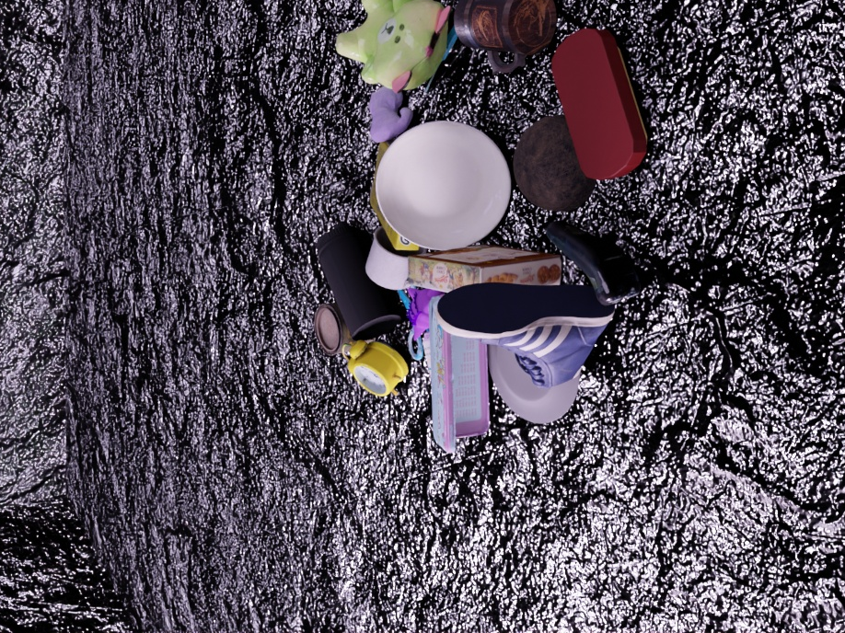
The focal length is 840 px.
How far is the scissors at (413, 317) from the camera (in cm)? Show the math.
Edges: (409, 289), (420, 361)
Real size across the view ≈ 11.5 cm
Size in the image = √((420 - 409)² + (361 - 289)²) = 73 px
Distance from the camera = focal length × real size / size in the image = 840 × 11.5 / 73 = 132.3 cm
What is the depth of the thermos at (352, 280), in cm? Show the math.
Edges: (335, 226), (382, 334)
Real size across the view ≈ 19.6 cm
Size in the image = √((382 - 335)² + (334 - 226)²) = 118 px
Distance from the camera = focal length × real size / size in the image = 840 × 19.6 / 118 = 139.5 cm
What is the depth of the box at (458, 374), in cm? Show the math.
Edges: (440, 295), (447, 452)
Real size across the view ≈ 22.1 cm
Size in the image = √((447 - 440)² + (452 - 295)²) = 157 px
Distance from the camera = focal length × real size / size in the image = 840 × 22.1 / 157 = 118.2 cm
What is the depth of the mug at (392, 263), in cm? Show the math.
Edges: (382, 229), (383, 288)
Real size across the view ≈ 9.0 cm
Size in the image = √((383 - 382)² + (288 - 229)²) = 59 px
Distance from the camera = focal length × real size / size in the image = 840 × 9.0 / 59 = 128.1 cm
